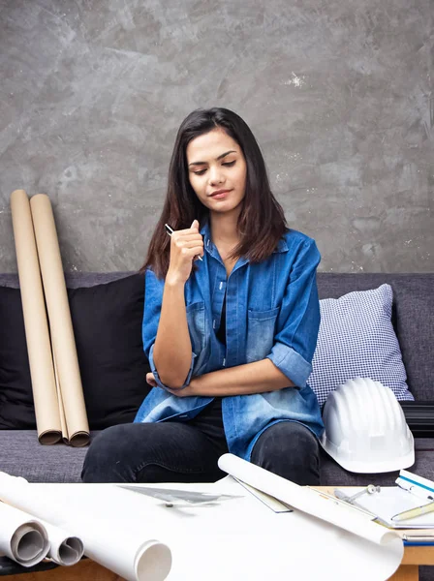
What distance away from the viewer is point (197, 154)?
186cm

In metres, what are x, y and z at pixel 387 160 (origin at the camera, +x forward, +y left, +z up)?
(2.79, -0.64, 0.49)

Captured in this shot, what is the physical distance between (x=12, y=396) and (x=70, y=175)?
3.02ft

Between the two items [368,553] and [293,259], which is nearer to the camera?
[368,553]

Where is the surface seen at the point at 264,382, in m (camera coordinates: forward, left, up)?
(1.77, -0.11, -0.22)

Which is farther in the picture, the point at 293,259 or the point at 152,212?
the point at 152,212

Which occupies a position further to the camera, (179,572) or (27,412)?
(27,412)

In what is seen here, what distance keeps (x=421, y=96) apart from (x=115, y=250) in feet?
4.26

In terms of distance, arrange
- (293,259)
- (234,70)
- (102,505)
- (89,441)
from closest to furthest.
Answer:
(102,505), (293,259), (89,441), (234,70)

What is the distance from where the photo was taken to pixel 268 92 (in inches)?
110

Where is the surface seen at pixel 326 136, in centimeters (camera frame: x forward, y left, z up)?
(280, -41, 58)

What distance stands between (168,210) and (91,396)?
2.49 ft

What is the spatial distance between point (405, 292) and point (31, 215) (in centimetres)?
140

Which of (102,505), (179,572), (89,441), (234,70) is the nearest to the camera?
(179,572)

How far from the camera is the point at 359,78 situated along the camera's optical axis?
2770mm

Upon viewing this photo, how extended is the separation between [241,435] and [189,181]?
671 millimetres

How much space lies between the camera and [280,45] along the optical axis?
110 inches

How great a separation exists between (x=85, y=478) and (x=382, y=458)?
0.73 meters

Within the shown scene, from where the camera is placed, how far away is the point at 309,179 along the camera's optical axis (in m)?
2.82

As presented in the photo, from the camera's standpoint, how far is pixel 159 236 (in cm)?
198

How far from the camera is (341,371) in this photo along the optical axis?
2.38 metres

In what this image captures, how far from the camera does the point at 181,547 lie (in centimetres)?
103

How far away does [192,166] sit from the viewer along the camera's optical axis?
1878 mm
